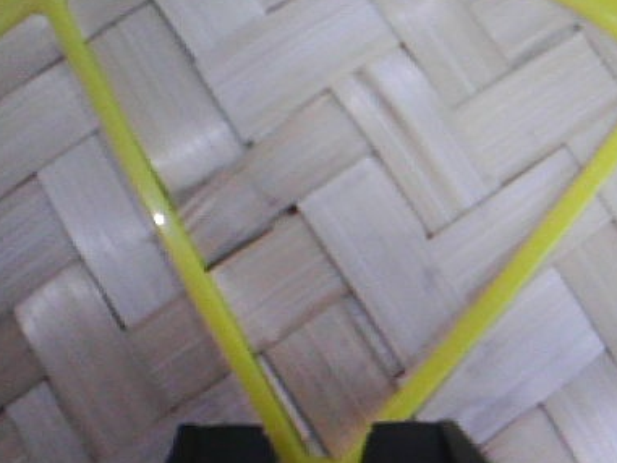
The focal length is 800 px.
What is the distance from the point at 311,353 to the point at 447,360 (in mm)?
23

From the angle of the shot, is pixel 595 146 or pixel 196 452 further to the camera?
pixel 595 146

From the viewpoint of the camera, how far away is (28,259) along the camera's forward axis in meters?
0.136

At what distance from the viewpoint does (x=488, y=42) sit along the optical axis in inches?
5.70

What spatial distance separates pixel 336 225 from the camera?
0.133 meters

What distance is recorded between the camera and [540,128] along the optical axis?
14.2cm

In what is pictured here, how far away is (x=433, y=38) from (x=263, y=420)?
7.3 centimetres

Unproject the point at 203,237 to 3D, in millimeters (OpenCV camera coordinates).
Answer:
(-18, 1, 133)

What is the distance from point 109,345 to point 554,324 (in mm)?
76

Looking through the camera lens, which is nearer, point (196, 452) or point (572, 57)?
point (196, 452)

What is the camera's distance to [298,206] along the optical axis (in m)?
0.134

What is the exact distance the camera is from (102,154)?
137 millimetres

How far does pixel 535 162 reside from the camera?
0.141m

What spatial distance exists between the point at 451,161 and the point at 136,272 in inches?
2.23

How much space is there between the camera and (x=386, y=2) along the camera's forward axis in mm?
144

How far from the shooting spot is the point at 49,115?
14.0 centimetres

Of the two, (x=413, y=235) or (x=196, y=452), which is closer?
(x=196, y=452)

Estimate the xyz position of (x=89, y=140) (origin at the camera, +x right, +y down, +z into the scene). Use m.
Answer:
(-0.037, -0.016, 0.138)

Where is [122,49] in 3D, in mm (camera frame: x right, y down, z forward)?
(-32, -32, 141)

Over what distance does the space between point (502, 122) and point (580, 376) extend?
46 mm

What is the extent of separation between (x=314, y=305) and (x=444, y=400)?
27 millimetres
